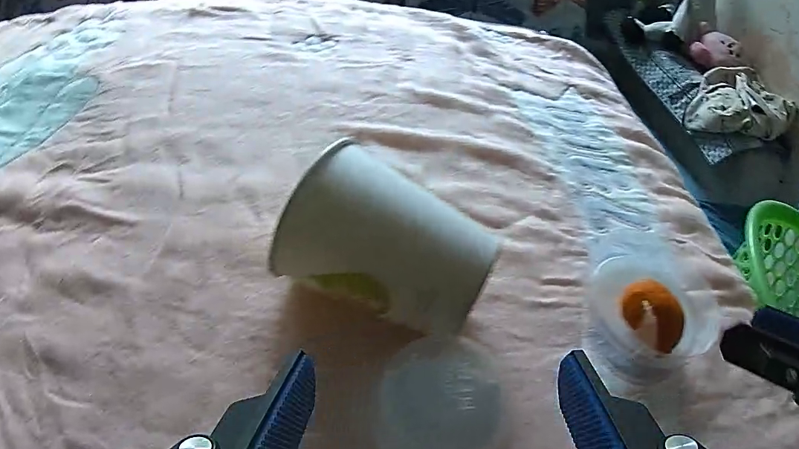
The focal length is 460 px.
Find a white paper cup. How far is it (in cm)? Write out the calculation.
Pixel: (361, 230)
Endpoints: (291, 195), (480, 290)
Apparent size = √((480 − 291)² + (290 − 195)²) = 212 px
True size ≈ 8.3 cm
Depth = focal length × true size ÷ apparent size = 460 × 8.3 ÷ 212 = 18.0 cm
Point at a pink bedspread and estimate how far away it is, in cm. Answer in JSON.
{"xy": [109, 257], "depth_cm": 19.8}
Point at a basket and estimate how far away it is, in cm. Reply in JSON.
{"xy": [791, 264], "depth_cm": 40.9}
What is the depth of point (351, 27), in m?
0.426
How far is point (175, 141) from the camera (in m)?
0.265
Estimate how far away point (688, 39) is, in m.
1.030
